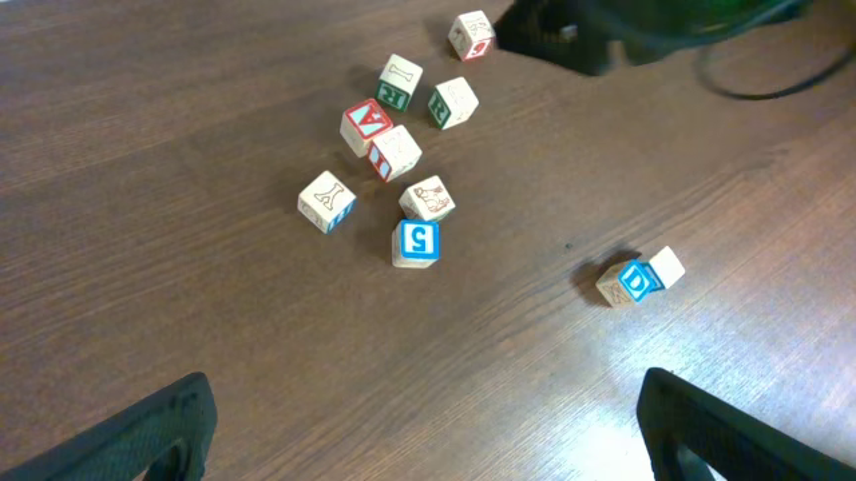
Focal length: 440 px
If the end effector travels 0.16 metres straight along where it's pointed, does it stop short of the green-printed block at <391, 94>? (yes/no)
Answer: Yes.
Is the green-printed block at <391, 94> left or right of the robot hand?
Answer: The green-printed block at <391, 94> lies to the gripper's left.
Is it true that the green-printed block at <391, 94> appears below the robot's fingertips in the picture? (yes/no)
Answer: No.
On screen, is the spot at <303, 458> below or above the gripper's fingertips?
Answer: The spot at <303, 458> appears below the gripper's fingertips in the picture.
